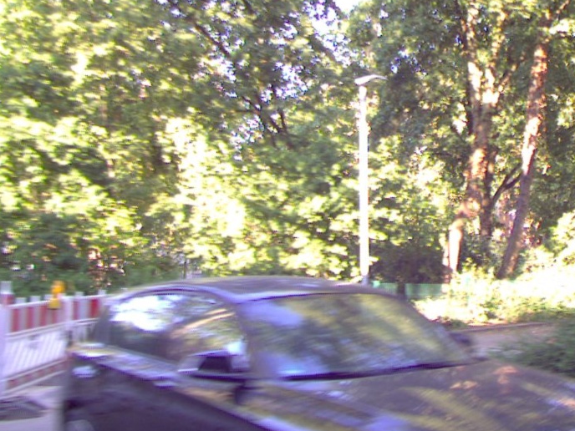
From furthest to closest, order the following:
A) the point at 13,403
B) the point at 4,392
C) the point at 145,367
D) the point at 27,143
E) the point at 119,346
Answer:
1. the point at 27,143
2. the point at 4,392
3. the point at 13,403
4. the point at 119,346
5. the point at 145,367

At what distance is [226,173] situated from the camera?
15928 mm

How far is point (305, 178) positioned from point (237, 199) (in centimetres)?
163

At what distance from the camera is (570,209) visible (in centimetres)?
2344

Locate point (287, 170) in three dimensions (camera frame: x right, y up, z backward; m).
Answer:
(0.02, 0.89, -17.45)

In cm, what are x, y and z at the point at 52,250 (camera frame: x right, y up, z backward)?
(-378, -57, -1393)

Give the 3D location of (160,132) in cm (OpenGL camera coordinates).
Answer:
(-251, 159, -1703)

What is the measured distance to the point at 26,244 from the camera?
1331 cm

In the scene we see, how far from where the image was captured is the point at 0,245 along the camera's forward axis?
14.9 meters

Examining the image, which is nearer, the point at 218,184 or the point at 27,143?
the point at 27,143

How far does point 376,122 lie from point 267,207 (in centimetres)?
904

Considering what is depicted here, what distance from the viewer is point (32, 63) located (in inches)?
599

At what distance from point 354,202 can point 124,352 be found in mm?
11157

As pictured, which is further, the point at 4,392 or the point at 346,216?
the point at 346,216

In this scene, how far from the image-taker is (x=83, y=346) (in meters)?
5.65

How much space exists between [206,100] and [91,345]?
12178mm

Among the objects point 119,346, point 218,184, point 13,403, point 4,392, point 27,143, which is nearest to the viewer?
point 119,346

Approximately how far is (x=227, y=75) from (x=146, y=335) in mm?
12687

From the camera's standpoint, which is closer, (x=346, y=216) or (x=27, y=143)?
(x=27, y=143)

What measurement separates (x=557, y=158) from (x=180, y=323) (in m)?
19.6

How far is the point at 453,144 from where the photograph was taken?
990 inches

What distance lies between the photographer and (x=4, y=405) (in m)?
8.59

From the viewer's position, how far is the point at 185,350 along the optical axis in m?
4.53
